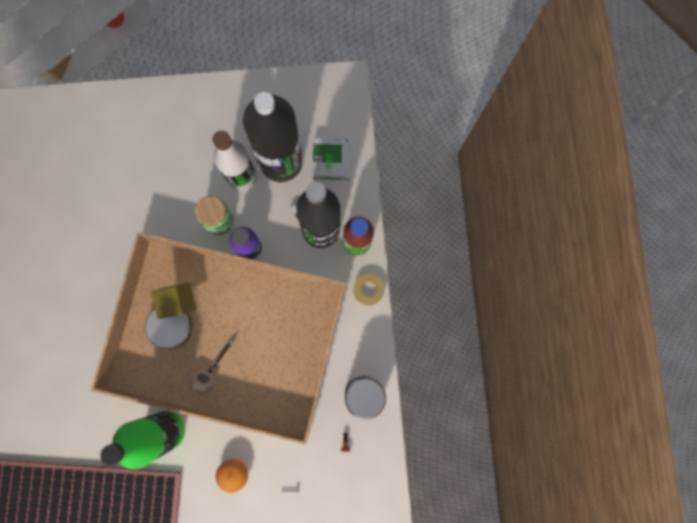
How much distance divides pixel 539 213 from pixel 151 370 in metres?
0.83

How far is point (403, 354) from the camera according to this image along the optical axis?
6.568ft

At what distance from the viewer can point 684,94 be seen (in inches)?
84.16

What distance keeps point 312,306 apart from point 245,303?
12.9cm

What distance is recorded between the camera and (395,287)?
2.03 meters

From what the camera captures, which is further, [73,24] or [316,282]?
[73,24]

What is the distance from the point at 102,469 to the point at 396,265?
1096mm

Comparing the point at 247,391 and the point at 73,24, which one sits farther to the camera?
the point at 73,24

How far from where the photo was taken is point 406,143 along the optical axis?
2.10 metres

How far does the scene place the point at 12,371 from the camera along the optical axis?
49.13 inches

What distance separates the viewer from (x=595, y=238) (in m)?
1.07

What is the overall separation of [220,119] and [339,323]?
478 millimetres

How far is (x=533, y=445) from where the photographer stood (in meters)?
1.52

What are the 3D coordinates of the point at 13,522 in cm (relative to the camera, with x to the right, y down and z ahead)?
(-61.5, 47.9, 119.2)

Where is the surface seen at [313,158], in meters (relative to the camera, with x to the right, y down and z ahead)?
(-0.069, -0.204, 1.292)

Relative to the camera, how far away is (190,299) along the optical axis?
120.0cm
